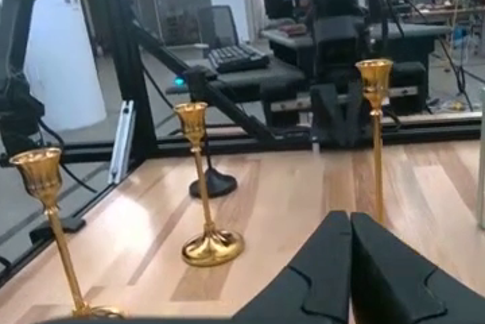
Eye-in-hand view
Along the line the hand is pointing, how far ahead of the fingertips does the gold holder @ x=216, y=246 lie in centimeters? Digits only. 30.5
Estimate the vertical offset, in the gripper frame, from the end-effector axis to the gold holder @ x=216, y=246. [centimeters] 19.5 down
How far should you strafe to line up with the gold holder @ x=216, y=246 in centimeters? 10.8 to the left
